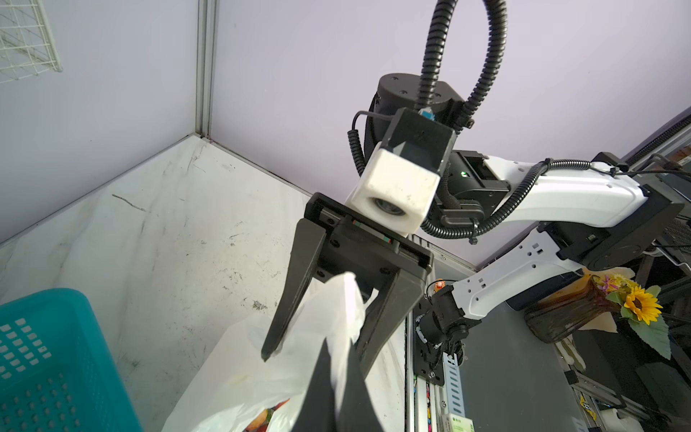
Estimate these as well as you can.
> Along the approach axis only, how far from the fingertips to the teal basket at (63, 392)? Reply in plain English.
The gripper's remaining advance to be level with the teal basket is 11.8 centimetres.
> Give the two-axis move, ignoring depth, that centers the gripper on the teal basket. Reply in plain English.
In its own frame, the gripper should go toward the teal basket by 34.1 centimetres to the left and 23.4 centimetres down.
